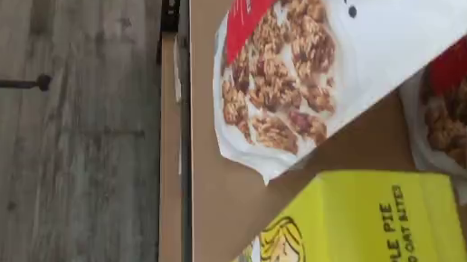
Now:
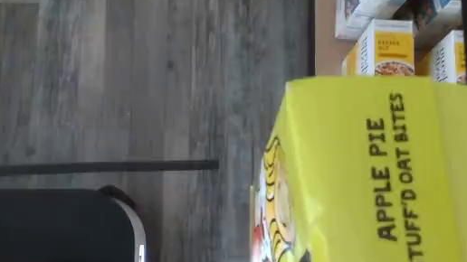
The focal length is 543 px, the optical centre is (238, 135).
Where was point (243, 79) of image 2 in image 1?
[89, 218]
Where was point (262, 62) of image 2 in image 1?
[111, 201]
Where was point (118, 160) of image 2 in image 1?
out of view
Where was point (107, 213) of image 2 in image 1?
out of view
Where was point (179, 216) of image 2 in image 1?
out of view
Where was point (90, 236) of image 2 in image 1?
out of view
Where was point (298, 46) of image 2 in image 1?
[148, 184]
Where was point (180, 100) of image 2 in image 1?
[19, 243]
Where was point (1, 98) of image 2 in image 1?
out of view
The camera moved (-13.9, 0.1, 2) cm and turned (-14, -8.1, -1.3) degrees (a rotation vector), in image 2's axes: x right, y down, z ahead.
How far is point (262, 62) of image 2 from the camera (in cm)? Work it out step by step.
Same point in image 1: (111, 201)
Lens distortion: small
With the camera's turn undone = (111, 201) rotated by (14, 8.1, 1.3) degrees = (190, 65)
Disparity in x = 190 - 262 = -72 px
Pixels from centre = 190 - 238 = -48 px
Depth = (focal length · move right - pixels from centre · move ahead) / disparity = (543 · (-13.9) - (-48) · 2) / (-72) = (-7547.7 - (-96)) / (-72) = -7451.7 / (-72) = 103.5 cm
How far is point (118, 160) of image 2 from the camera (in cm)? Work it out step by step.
Same point in image 1: out of view, so can't triangulate
Depth by eye ≈ 99.8 cm
